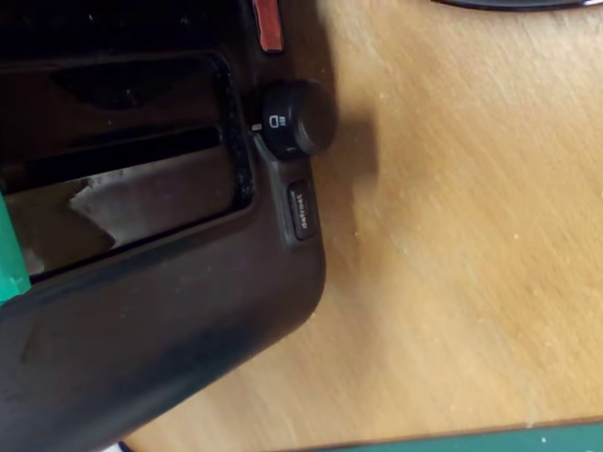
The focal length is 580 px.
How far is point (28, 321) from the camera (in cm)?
19.5
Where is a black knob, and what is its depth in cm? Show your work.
Position in the image: (297, 119)
Endpoints: (297, 80), (297, 158)
Apparent span = 158 - 80 = 78 px
Physical span ≈ 3.5 cm
Depth = focal length * physical span / apparent span = 580 * 3.5 / 78 = 26.0 cm
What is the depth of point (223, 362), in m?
0.279
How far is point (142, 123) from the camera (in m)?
0.227
